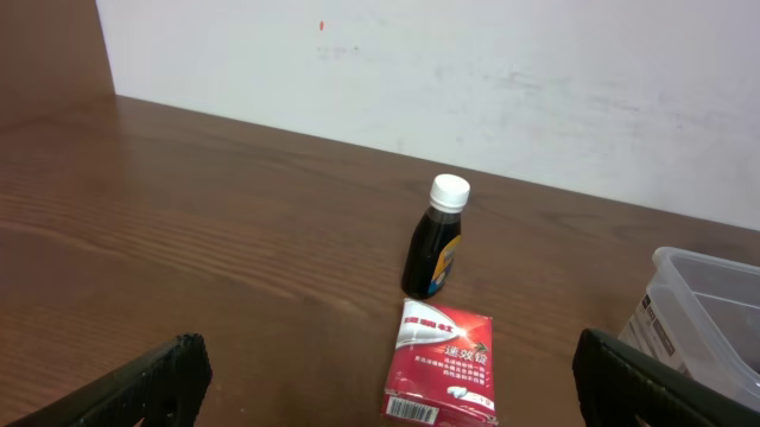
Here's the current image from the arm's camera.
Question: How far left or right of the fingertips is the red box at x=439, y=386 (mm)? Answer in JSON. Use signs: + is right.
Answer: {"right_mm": 36}

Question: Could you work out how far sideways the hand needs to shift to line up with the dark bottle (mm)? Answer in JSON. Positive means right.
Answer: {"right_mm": 44}

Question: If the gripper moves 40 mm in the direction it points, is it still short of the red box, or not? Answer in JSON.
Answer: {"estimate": true}

